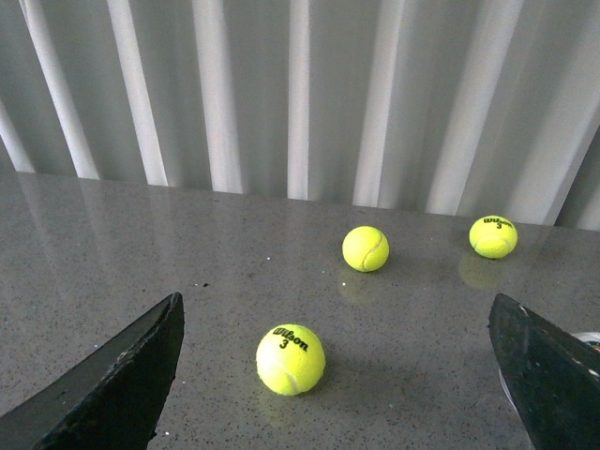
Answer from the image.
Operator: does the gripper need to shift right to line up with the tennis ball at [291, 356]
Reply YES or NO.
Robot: NO
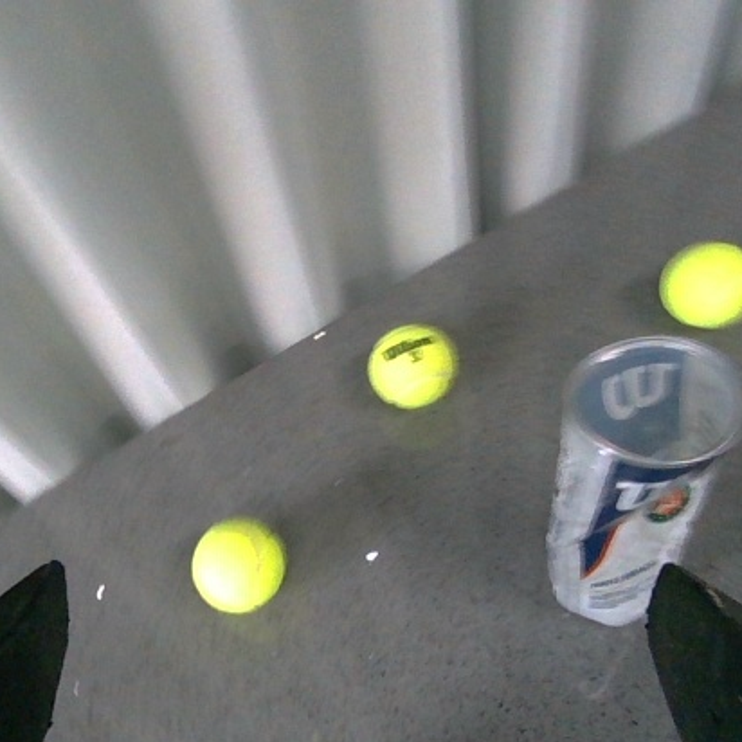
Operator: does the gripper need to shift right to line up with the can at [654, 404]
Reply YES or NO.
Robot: YES
